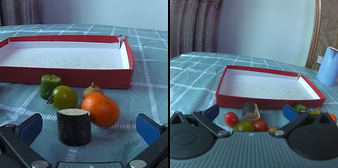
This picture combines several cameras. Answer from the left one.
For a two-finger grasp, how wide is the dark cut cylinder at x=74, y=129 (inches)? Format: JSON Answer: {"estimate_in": 1.3}
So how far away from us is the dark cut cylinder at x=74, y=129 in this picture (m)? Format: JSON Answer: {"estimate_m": 0.147}
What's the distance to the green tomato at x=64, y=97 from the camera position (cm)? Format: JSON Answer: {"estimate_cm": 20.1}
